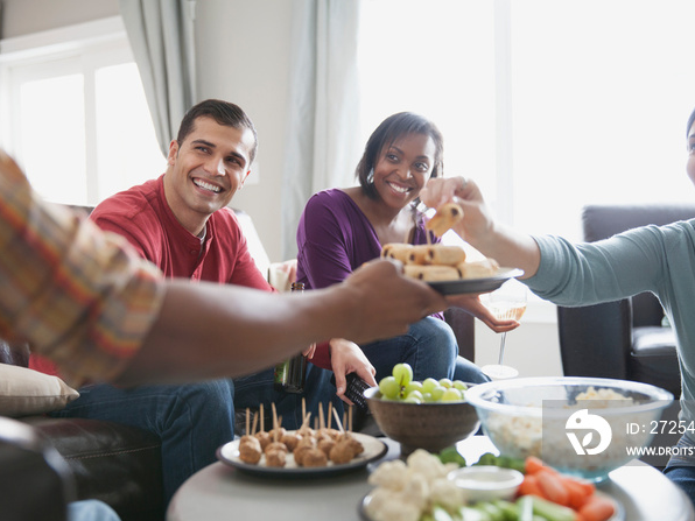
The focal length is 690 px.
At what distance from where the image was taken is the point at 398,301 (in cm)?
98

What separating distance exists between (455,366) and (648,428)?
1218mm

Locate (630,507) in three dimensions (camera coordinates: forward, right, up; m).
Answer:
(0.98, 0.41, -0.36)

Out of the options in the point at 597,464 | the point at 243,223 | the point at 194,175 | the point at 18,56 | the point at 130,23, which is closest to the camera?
the point at 597,464

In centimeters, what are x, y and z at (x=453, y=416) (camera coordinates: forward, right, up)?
(117, 18, -27)

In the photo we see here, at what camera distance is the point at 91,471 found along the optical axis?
163 cm

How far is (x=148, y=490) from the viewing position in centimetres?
174

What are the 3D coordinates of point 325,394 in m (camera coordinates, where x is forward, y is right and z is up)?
(2.18, -0.07, -0.43)

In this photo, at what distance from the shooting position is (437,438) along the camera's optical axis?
1183mm

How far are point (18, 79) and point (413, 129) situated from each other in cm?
486

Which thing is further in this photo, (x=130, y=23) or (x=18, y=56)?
(x=18, y=56)

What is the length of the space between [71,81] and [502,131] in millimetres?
3709

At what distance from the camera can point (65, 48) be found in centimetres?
541

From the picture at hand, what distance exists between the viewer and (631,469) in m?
1.15

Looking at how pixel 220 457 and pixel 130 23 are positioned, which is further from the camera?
pixel 130 23

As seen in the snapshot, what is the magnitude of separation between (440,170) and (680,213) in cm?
122

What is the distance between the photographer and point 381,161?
2.37 metres

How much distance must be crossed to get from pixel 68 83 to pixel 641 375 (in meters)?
4.96

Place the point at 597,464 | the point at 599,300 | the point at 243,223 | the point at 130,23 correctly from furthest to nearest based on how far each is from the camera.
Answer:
the point at 130,23 > the point at 243,223 > the point at 599,300 > the point at 597,464

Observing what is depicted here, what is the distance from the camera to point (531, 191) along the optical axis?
373 cm

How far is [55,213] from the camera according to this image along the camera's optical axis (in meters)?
0.69

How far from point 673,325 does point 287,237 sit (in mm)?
2748

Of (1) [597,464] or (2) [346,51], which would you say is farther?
(2) [346,51]
